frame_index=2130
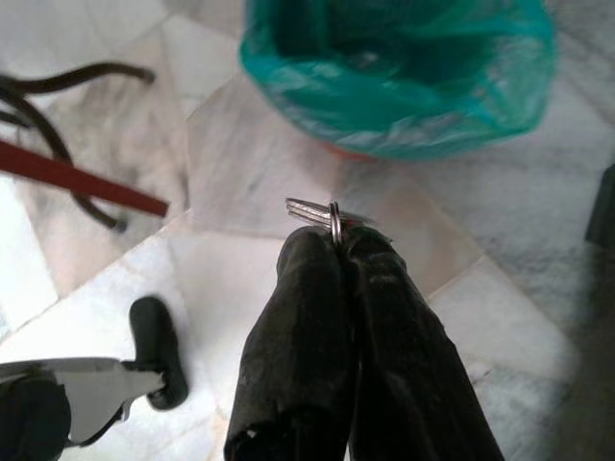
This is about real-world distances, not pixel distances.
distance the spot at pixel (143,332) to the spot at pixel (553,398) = 26.8 inches
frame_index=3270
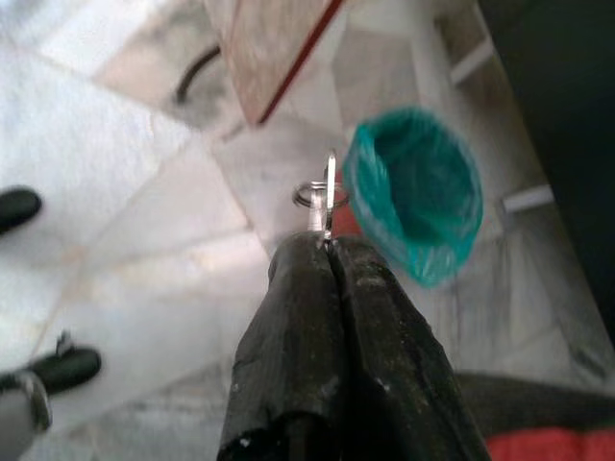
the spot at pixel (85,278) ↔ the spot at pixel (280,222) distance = 15.9 inches
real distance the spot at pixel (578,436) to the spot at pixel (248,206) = 26.4 inches
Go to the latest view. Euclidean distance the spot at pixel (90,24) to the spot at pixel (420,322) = 39.8 inches
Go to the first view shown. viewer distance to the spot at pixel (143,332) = 25.2 inches
